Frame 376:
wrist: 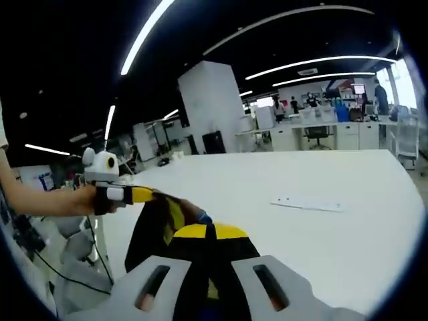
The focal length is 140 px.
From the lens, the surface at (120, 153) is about 19.7 ft away.
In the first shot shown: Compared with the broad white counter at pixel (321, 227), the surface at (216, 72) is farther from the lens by 8.5 ft.
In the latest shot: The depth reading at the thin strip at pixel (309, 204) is 1.2 ft.
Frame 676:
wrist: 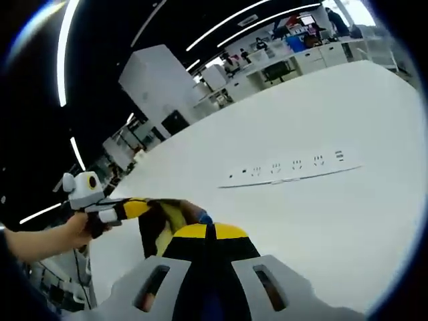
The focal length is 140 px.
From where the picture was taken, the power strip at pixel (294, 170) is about 0.7 ft away.
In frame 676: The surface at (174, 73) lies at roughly 8.6 ft from the camera.
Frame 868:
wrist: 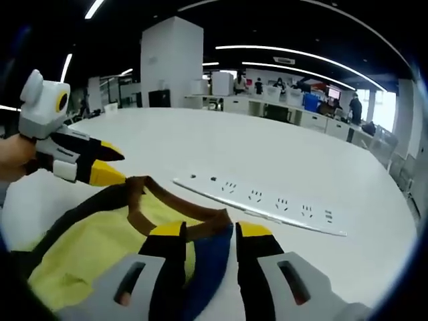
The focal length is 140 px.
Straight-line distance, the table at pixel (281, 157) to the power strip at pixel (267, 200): 0.5 ft.
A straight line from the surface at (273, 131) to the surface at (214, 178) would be 1.2 ft long.
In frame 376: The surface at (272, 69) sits 12.4 ft from the camera.
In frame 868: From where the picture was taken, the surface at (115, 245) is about 0.3 ft away.
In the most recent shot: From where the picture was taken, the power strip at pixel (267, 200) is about 0.6 ft away.
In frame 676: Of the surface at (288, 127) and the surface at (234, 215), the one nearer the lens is the surface at (234, 215).
